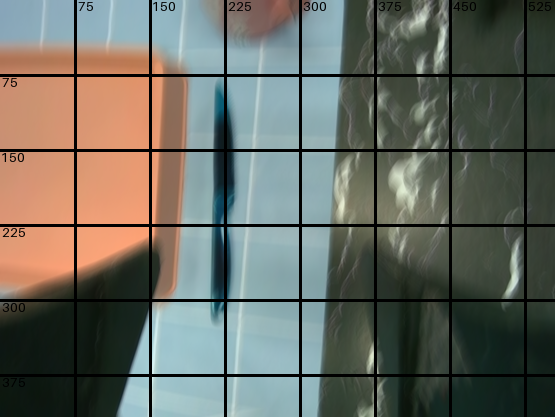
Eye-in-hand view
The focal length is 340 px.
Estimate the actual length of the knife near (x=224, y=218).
About 0.204 m
